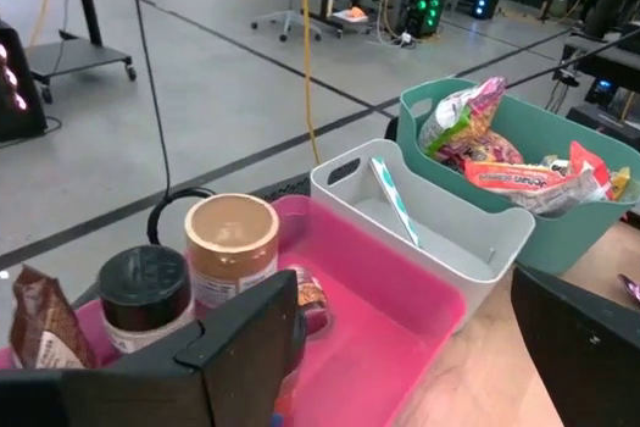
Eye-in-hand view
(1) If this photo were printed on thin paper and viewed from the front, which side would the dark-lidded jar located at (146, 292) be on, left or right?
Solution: left
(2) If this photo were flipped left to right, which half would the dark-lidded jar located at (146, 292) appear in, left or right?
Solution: right
